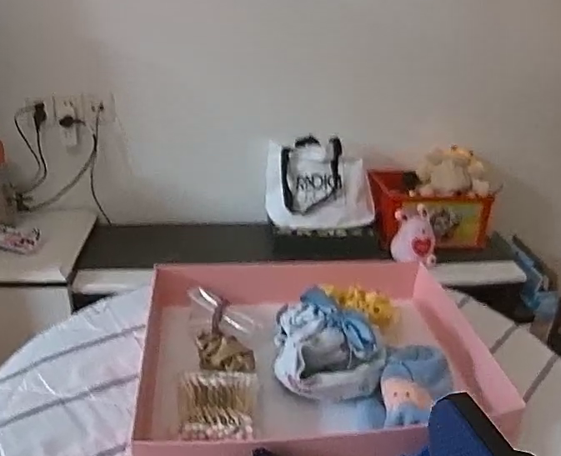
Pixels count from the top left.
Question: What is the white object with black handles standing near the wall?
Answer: It is a bag with dark lettering on it.

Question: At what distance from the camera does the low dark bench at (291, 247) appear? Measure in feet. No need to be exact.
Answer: Approximately 5 feet.

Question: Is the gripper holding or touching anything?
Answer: The gripper doesn't appear to be holding anything, though only a small part of it can be seen.

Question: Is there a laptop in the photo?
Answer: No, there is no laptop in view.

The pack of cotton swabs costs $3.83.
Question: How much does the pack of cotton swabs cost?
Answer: The pack of cotton swabs costs $3.83.

